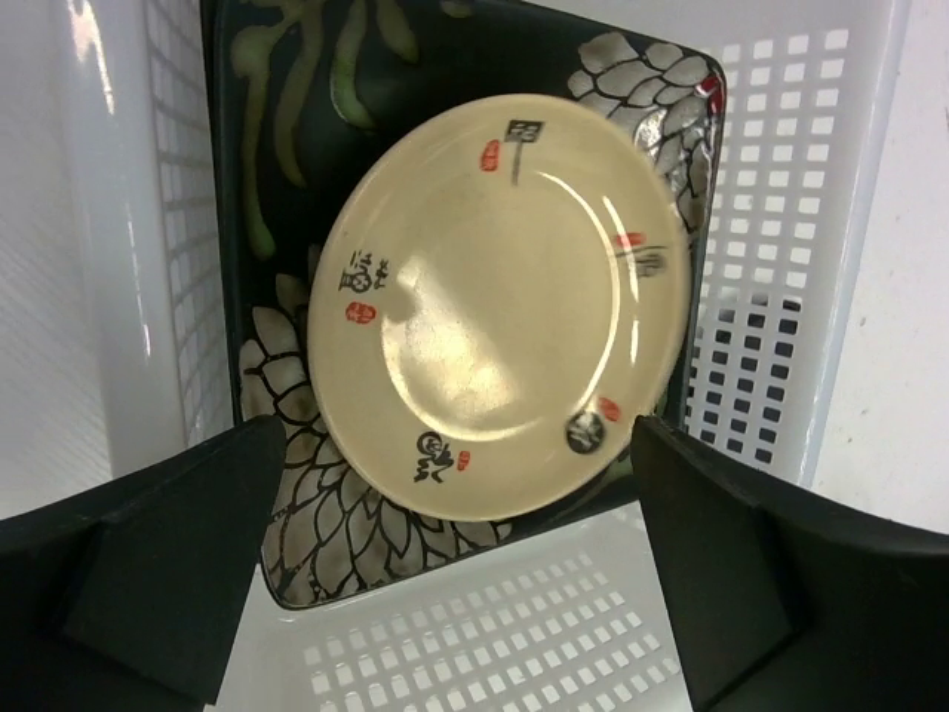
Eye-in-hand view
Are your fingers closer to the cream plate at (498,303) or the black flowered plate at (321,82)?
the cream plate
